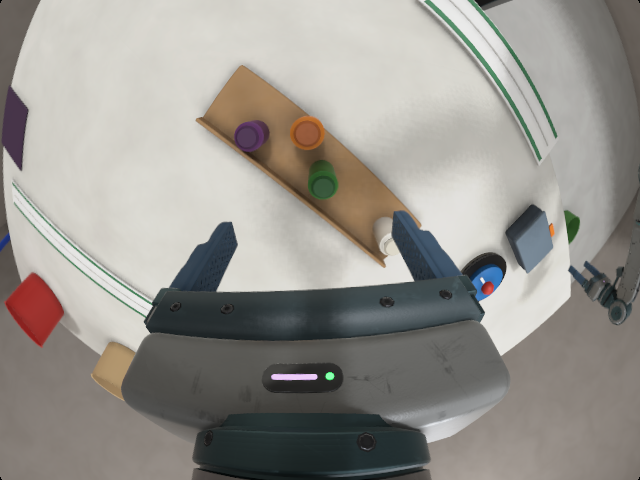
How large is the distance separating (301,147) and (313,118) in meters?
0.05

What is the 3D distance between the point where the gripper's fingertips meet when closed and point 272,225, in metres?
0.36

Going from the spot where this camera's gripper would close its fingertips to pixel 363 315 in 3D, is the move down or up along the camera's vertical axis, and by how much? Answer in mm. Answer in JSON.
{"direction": "down", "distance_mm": 30}

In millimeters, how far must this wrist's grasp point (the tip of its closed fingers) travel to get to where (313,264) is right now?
413

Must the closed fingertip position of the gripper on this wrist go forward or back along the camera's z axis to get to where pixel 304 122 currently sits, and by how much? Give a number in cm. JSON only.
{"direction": "forward", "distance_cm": 16.3}

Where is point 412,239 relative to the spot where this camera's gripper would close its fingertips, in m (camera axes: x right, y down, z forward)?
(0.056, 0.008, -0.038)

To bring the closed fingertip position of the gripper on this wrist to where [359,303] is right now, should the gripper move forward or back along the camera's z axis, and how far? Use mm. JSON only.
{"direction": "back", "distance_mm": 93}

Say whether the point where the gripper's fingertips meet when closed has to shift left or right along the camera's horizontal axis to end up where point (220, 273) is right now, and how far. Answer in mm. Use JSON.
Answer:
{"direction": "left", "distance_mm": 54}

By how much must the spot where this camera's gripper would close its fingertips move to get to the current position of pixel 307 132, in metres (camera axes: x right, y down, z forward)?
(-0.014, -0.152, 0.169)

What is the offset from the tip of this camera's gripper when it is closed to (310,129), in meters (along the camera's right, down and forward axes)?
(-0.009, -0.156, 0.167)

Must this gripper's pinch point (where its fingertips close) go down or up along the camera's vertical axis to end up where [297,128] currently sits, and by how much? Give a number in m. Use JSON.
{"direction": "up", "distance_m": 0.157}

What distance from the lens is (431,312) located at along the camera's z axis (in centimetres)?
6.4

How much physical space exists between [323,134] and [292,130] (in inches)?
1.89

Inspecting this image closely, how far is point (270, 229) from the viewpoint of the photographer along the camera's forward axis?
1.705ft

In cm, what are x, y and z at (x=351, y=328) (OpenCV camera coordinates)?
(0.9, 2.4, 6.3)

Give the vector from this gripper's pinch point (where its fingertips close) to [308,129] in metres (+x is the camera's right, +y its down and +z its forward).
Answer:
(-0.012, -0.156, 0.167)

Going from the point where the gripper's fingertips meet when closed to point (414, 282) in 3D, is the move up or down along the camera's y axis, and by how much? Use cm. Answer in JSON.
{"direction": "down", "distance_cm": 2.3}

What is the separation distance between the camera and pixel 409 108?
38.9 centimetres

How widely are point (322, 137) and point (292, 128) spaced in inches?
1.91

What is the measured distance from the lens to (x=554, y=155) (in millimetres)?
1105
